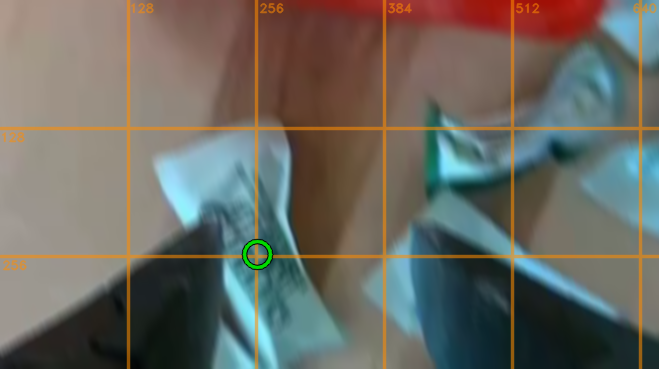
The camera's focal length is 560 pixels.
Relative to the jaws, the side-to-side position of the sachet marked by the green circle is 0.014 m left.
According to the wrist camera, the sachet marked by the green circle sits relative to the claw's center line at 0.014 m down.
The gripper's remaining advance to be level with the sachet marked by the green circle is 0.024 m.
